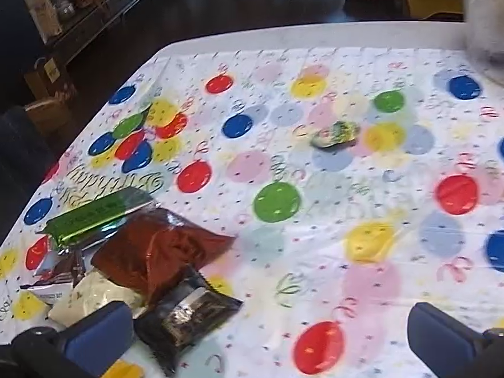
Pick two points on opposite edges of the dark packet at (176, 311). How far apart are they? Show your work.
Actual size ≈ 4.4 cm
Opposite edges: (161, 297), (203, 337)
Size in pixels = √((203 − 161)² + (337 − 297)²) = 58 px
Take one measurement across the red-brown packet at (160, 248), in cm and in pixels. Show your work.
Actual size ≈ 6.3 cm
Opposite edges: (138, 215), (181, 277)
Size in pixels = √((181 − 138)² + (277 − 215)²) = 75 px
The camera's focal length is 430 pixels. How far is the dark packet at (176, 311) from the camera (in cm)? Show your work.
Distance from the camera = focal length × actual size / size in pixels = 430 × 4.4 / 58 = 32.6 cm
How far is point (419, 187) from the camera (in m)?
0.379
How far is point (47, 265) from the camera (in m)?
0.364
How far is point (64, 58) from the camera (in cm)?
230.0
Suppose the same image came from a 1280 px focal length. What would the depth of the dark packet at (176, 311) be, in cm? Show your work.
Distance from the camera = focal length × actual size / size in pixels = 1280 × 4.4 / 58 = 97.1 cm
